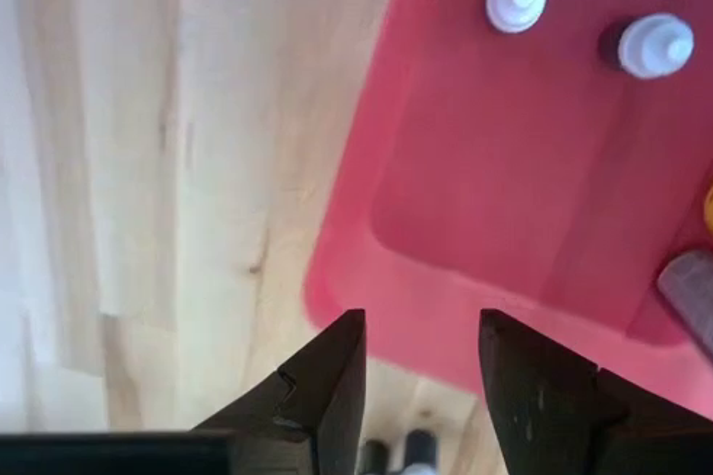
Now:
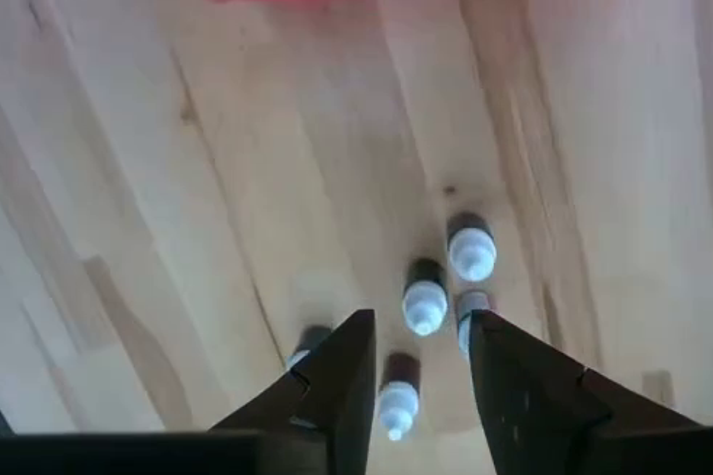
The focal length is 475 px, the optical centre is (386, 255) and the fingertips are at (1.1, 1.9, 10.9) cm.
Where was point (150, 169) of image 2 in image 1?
[202, 287]
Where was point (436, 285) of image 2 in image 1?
out of view
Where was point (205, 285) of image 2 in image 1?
[202, 379]
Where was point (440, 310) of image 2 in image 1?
out of view
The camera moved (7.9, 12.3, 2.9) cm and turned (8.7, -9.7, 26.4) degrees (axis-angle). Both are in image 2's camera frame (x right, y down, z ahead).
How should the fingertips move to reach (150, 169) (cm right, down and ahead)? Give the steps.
Same point in image 1: (202, 287)
Lens distortion: small
Without the rotation = (202, 287) rotated by (-8.7, 9.7, -26.4) degrees = (331, 416)
Disparity in y = 416 - 169 = 247 px
Pixels from centre = 416 - 255 = 161 px
Depth = (focal length · move down - pixels from centre · move ahead) / disparity = (475 · 12.3 - 161 · 2.9) / 247 = (5842.5 - 466.9) / 247 = 5375.6 / 247 = 21.8 cm
Right of the camera = (x - centre x) · depth / focal length = (150 - 386) · 21.8 / 475 = -10.8 cm
Down from the camera = (y - centre y) · depth / focal length = (169 - 255) · 21.8 / 475 = -3.9 cm
From the fingertips = (right, down, depth) - fingertips = (-10.8, -3.9, 21.8) - (1.1, 1.9, 10.9) = (-11.9, -5.8, 10.9) cm
Would closing now pinch that exact spot? no
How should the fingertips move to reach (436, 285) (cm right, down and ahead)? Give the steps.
Same point in image 1: out of view, so can't triangulate
Estimated depth ≈ 19.4 cm
Right of the camera = (x - centre x) · depth / focal length = (436 - 386) · 19.4 / 475 = 2.0 cm
Down from the camera = (y - centre y) · depth / focal length = (285 - 255) · 19.4 / 475 = 1.2 cm
From the fingertips = (right, down, depth) - fingertips = (2.0, 1.2, 19.4) - (1.1, 1.9, 10.9) = (0.9, -0.7, 8.5) cm
Would closing now pinch that exact spot? no
